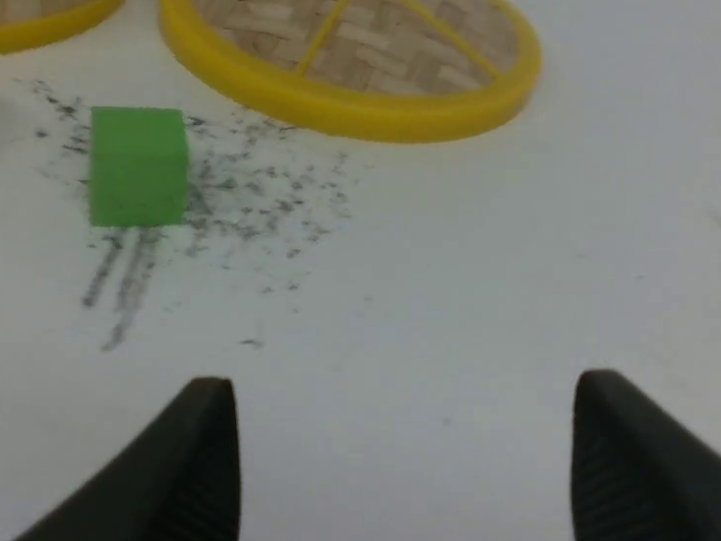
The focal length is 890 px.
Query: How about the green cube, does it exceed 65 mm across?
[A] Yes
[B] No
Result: B
